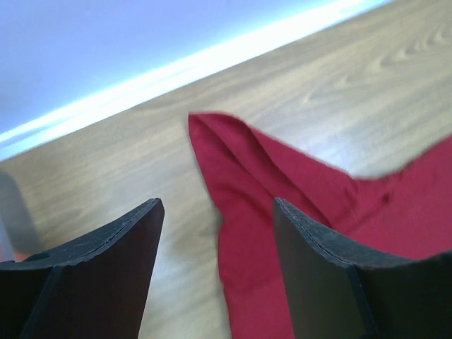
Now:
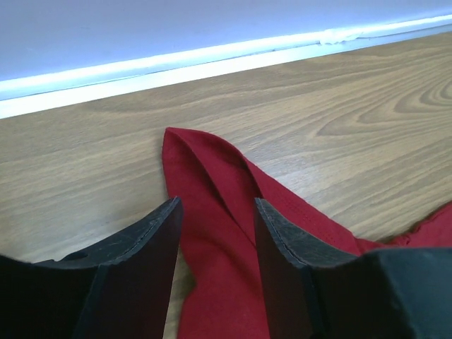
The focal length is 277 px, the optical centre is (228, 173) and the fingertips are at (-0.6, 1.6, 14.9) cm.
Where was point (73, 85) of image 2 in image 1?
[124, 95]
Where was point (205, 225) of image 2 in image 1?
[227, 179]
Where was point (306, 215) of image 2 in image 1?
[306, 168]
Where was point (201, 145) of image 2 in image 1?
[216, 123]
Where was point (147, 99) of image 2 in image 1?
[173, 97]
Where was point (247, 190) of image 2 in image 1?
[255, 149]
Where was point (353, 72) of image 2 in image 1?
[337, 42]
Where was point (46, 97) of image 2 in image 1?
[108, 107]
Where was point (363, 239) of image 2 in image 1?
[359, 179]
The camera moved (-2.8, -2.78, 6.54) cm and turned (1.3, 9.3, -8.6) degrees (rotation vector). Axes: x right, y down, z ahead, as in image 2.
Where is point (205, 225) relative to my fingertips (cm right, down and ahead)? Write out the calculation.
Same point in image 1: (227, 179)
Lens distortion: small
With the camera's turn undone = (227, 179) rotated by (-1.3, -9.3, 8.6) degrees = (180, 182)
Disparity in y = 182 - 225 = -43 px
Pixels from centre = 182 - 173 = 9 px
Depth = (focal length * move down - pixels from centre * move ahead) / disparity = (277 * (-2.78) - 9 * 6.54) / (-43) = (-770.06 - 58.86) / (-43) = -828.92 / (-43) = 19.3 cm
Right of the camera = (x - centre x) * depth / focal length = (205 - 228) * 19.3 / 277 = -1.6 cm
Down from the camera = (y - centre y) * depth / focal length = (225 - 173) * 19.3 / 277 = 3.6 cm
From the fingertips = (right, down, depth) - fingertips = (-1.6, 3.6, 19.3) - (-0.6, 1.6, 14.9) = (-1.0, 2.0, 4.4) cm
Is that point where the fingertips would close? no
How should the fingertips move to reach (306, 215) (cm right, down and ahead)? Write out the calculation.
Same point in image 1: (306, 168)
Lens distortion: small
With the camera's turn undone = (306, 168) rotated by (-1.3, -9.3, 8.6) degrees = (259, 182)
Disparity in x = 259 - 306 = -47 px
Pixels from centre = 259 - 228 = 31 px
Depth = (focal length * move right - pixels from centre * move ahead) / disparity = (277 * (-2.8) - 31 * 6.54) / (-47) = (-775.6 - 202.74) / (-47) = -978.34 / (-47) = 20.8 cm
Right of the camera = (x - centre x) * depth / focal length = (306 - 228) * 20.8 / 277 = 5.9 cm
Down from the camera = (y - centre y) * depth / focal length = (215 - 173) * 20.8 / 277 = 3.2 cm
From the fingertips = (right, down, depth) - fingertips = (5.9, 3.2, 20.8) - (-0.6, 1.6, 14.9) = (6.5, 1.6, 5.9) cm
Is that point where the fingertips would close? no
